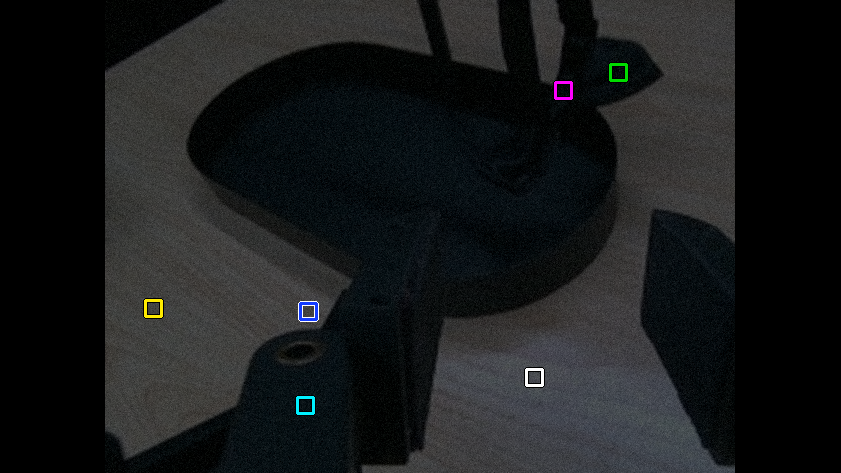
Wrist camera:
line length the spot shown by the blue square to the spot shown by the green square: 19.0 centimeters
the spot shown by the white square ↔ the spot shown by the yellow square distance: 21.4 centimeters
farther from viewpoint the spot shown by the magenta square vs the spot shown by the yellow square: the spot shown by the yellow square
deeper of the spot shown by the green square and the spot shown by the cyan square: the spot shown by the green square
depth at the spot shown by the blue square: 29.7 centimeters
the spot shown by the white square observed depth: 23.6 centimeters
